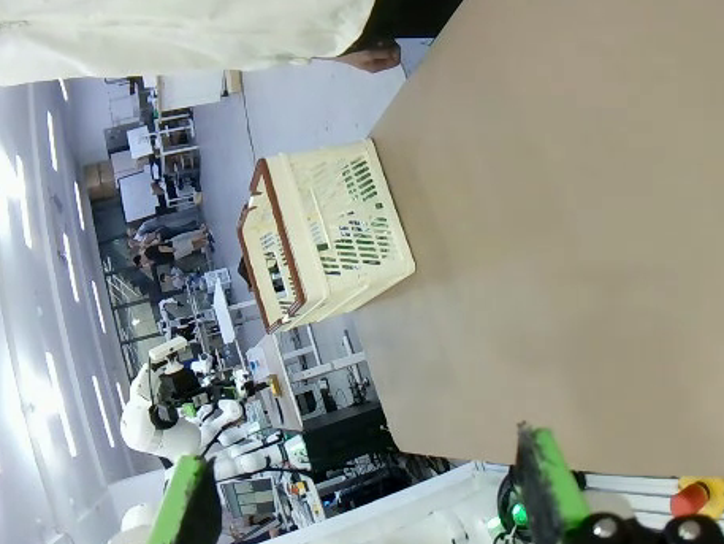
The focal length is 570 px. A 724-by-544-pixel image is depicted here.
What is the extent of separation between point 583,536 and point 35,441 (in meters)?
4.49

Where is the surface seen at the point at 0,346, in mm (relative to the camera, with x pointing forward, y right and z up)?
(3514, -2579, -503)

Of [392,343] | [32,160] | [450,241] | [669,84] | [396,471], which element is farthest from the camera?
[32,160]

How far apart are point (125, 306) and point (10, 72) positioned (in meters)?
5.08

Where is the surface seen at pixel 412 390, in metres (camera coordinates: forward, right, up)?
(1.099, 0.098, -0.231)

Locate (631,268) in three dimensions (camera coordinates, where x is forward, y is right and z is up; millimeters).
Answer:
(528, 267, 5)

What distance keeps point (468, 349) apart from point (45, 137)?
219.52 inches

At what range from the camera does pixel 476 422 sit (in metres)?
0.89

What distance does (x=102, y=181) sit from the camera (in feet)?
17.66

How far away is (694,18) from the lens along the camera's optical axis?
1.261 feet

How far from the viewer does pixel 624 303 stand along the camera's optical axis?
54.6cm

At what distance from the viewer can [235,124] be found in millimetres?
5167

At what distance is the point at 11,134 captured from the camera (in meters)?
4.49

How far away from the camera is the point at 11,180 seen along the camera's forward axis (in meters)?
4.34

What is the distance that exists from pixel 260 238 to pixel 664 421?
889 millimetres

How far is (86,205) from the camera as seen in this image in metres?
5.29

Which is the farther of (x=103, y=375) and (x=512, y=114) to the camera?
(x=103, y=375)

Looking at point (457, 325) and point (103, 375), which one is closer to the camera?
point (457, 325)

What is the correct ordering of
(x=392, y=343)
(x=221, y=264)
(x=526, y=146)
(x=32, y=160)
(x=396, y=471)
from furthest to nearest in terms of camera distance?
1. (x=221, y=264)
2. (x=32, y=160)
3. (x=396, y=471)
4. (x=392, y=343)
5. (x=526, y=146)

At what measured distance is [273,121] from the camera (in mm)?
4398

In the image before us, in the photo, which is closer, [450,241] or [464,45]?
[464,45]

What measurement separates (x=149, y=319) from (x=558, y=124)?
5.43m

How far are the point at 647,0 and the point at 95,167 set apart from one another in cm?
581.6
